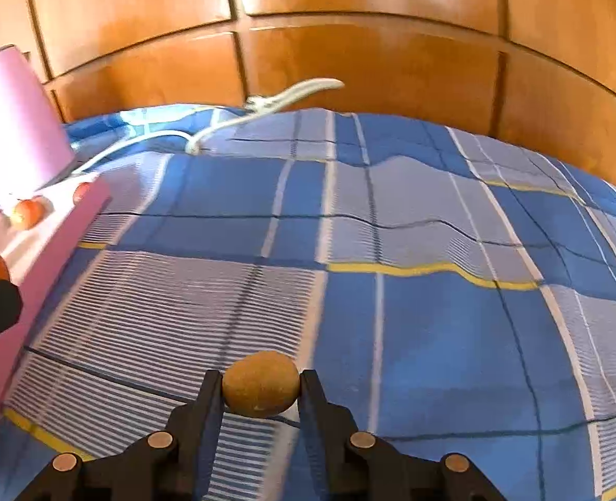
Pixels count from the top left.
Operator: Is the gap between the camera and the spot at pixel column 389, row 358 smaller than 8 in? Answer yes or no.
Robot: yes
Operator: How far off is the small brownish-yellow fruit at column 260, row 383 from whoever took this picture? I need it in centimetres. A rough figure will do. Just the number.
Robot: 10
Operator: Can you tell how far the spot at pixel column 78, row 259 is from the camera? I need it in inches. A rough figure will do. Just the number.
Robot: 9
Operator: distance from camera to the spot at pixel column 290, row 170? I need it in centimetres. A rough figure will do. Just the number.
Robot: 31
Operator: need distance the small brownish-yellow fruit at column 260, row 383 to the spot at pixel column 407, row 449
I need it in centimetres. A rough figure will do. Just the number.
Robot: 7
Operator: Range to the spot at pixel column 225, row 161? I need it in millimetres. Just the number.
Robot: 328
